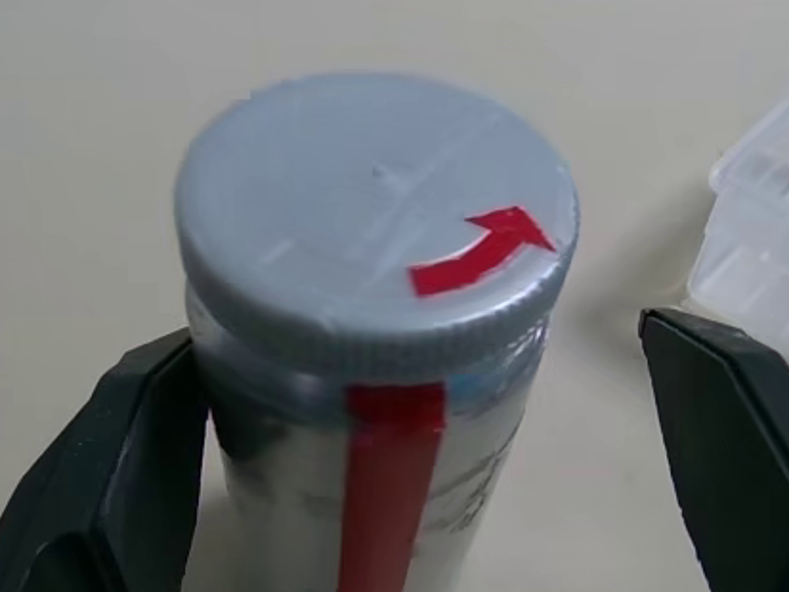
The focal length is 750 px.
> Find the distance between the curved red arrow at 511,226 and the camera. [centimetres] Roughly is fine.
8 centimetres.
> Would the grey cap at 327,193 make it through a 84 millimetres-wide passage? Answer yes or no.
Yes.
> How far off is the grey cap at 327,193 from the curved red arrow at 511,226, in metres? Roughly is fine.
0.02 metres.
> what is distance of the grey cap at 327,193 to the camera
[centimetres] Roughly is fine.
9 centimetres.
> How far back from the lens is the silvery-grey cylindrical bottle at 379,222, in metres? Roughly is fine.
0.08 metres.
